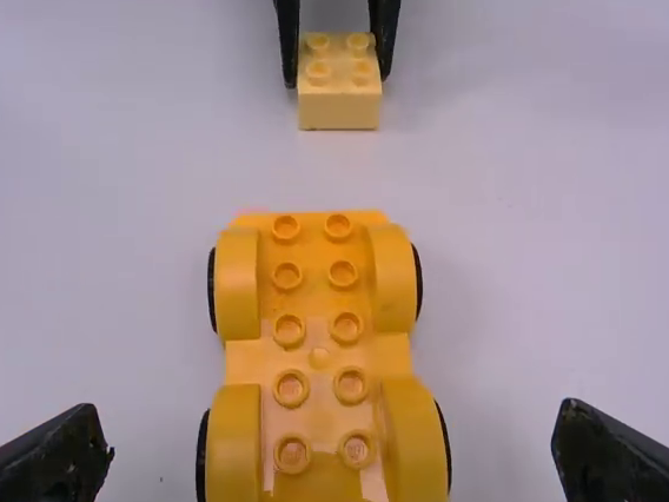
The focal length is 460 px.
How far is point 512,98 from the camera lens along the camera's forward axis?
0.208m

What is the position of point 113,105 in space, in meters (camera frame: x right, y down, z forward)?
(-0.092, -0.061, 0.192)

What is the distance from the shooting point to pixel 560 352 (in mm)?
153

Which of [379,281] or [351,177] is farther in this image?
[351,177]

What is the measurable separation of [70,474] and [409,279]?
0.089m

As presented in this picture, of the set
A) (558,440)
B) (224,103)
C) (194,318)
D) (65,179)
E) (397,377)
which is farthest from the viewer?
(224,103)

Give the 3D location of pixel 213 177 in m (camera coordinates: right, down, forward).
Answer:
(-0.046, -0.028, 0.177)

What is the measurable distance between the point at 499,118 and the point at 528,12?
0.261 ft

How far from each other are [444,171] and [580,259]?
60mm

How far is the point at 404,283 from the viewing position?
12.8 centimetres

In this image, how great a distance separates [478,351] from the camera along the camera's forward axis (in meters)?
0.151

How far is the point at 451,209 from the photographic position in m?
0.177

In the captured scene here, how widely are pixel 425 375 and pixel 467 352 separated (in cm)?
1.6

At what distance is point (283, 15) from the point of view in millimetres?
171

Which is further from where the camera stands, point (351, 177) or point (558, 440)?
point (351, 177)

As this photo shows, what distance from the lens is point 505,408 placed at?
14.3 centimetres

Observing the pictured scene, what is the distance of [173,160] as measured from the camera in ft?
0.591

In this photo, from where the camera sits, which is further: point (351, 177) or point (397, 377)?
point (351, 177)

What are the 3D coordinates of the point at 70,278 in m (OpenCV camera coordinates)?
(-0.090, 0.009, 0.154)

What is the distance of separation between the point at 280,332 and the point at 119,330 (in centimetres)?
5.8

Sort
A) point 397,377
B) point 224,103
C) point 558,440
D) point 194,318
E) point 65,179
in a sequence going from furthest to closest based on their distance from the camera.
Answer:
1. point 224,103
2. point 65,179
3. point 194,318
4. point 397,377
5. point 558,440

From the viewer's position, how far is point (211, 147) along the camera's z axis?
0.184 metres
